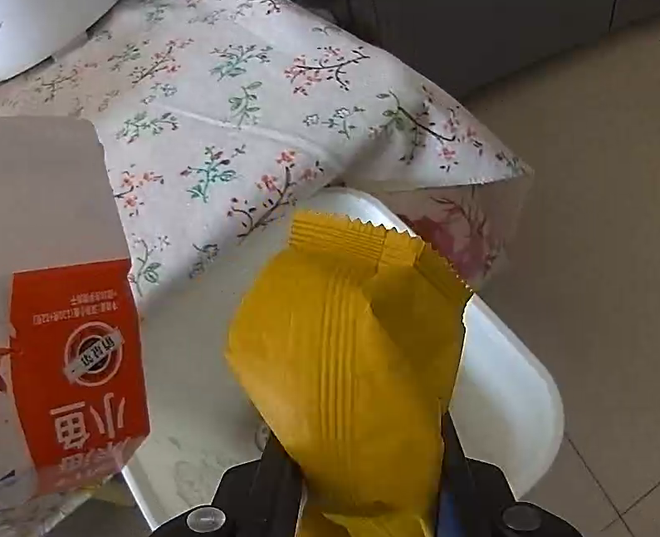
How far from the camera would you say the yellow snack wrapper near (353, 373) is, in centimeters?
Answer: 9.3 cm.
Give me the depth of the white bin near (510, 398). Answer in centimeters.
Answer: 28.2 cm.
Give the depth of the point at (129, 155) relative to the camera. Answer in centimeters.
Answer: 32.5 cm.
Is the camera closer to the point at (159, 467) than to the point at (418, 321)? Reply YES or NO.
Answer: NO.
